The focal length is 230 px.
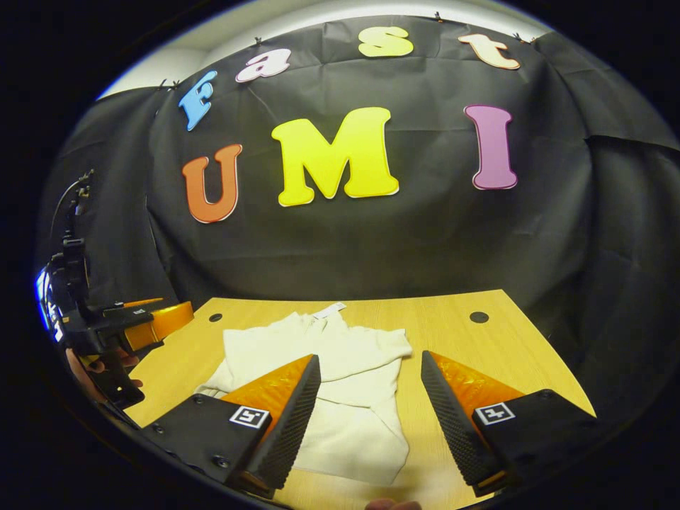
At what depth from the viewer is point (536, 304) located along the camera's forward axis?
0.596m

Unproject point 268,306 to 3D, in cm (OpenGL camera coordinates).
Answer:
(-25.9, -20.5, -77.1)

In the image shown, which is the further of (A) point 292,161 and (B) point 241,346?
(A) point 292,161

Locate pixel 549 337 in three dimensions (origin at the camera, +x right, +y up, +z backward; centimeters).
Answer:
(86.7, -39.9, -59.0)

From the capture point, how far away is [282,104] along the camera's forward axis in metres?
0.575

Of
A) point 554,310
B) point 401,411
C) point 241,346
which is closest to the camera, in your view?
point 401,411

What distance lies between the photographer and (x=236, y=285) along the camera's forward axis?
0.837 metres

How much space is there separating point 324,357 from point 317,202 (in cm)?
47.6

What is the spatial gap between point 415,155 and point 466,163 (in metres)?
0.149

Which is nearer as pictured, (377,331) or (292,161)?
(377,331)

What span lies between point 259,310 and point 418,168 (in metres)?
0.726

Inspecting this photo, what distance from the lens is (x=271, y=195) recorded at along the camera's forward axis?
0.682 m

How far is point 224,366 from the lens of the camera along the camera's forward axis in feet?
1.386

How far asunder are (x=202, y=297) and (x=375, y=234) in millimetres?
835

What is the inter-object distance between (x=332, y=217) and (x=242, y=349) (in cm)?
47.9

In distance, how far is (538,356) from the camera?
308mm

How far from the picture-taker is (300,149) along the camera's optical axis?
611 millimetres

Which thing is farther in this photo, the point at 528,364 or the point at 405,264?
the point at 405,264

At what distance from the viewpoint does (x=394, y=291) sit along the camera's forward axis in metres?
0.717

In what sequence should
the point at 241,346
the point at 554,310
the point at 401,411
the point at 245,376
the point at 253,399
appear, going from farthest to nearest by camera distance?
the point at 554,310 → the point at 241,346 → the point at 245,376 → the point at 401,411 → the point at 253,399

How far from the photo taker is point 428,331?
0.511 m

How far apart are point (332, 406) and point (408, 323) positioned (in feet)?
1.091

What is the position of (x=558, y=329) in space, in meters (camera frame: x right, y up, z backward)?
(0.867, -0.344, -0.547)
